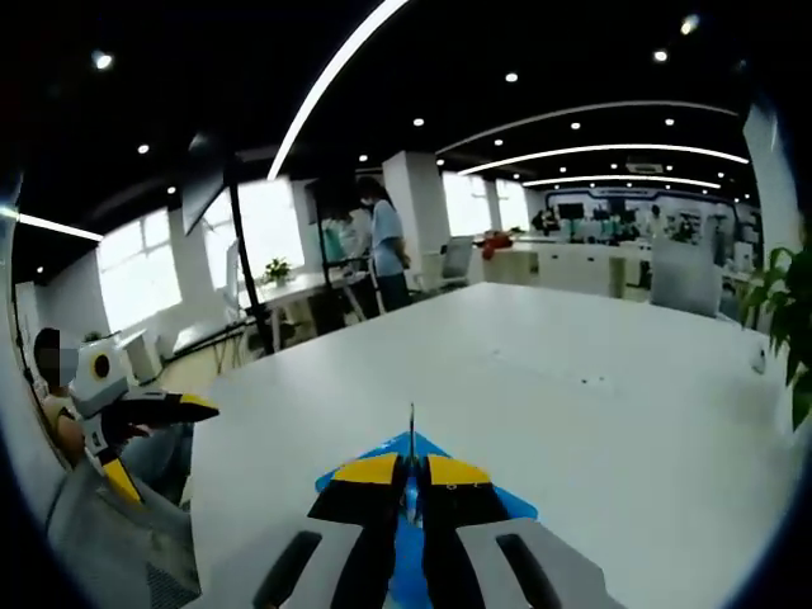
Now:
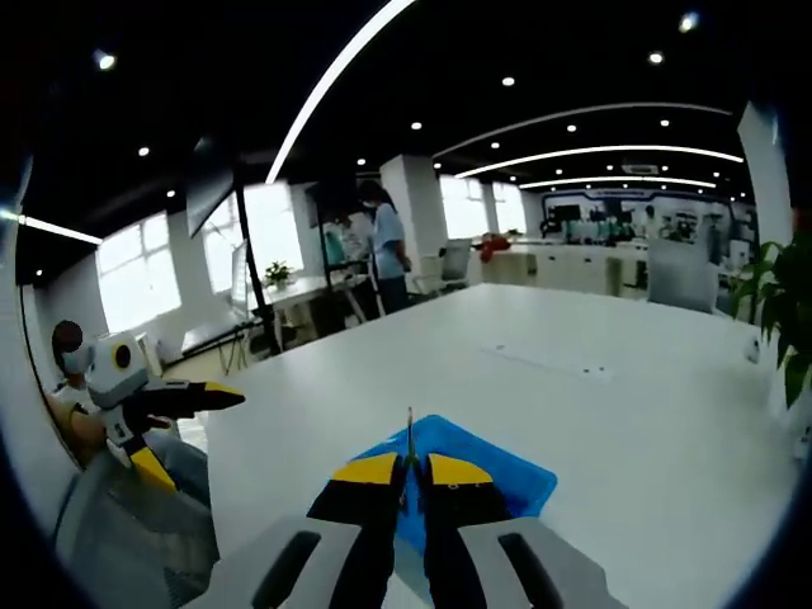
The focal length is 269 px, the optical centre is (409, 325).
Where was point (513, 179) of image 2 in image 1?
[516, 177]
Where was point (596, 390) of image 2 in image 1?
[597, 401]
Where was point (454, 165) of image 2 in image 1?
[457, 162]
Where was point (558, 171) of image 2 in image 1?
[562, 169]
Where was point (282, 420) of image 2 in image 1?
[270, 425]
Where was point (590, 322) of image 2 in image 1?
[592, 326]
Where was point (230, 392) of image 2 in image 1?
[205, 405]
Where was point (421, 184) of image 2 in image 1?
[424, 181]
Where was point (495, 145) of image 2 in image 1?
[498, 142]
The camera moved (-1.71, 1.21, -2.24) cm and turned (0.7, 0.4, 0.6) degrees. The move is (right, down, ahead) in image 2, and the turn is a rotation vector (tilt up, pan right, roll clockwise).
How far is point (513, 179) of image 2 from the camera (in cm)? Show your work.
Same point in image 1: (516, 177)
Lens distortion: too large to triangulate
Estimated depth ~ 514.3 cm
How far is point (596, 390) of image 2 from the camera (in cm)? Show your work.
Same point in image 1: (597, 401)
Lens distortion: too large to triangulate
Estimated depth ~ 34.2 cm
